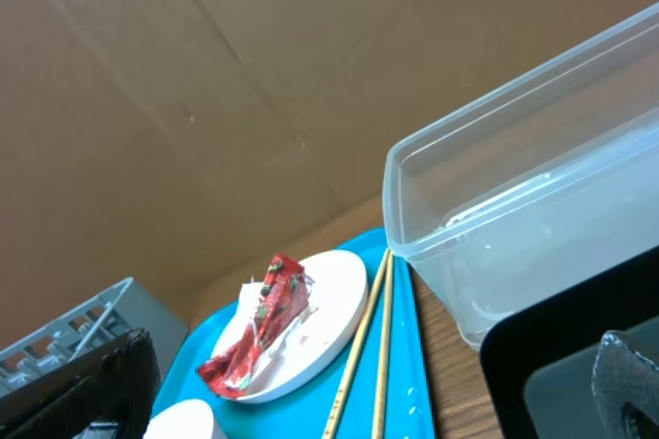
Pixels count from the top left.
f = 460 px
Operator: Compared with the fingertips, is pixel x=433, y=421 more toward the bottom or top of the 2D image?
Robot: bottom
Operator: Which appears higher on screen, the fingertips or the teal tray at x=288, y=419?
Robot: the fingertips
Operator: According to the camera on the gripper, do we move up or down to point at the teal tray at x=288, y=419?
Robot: down
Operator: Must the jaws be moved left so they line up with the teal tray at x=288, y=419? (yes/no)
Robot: yes
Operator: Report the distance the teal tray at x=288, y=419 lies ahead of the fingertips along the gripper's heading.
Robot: approximately 18.2 centimeters
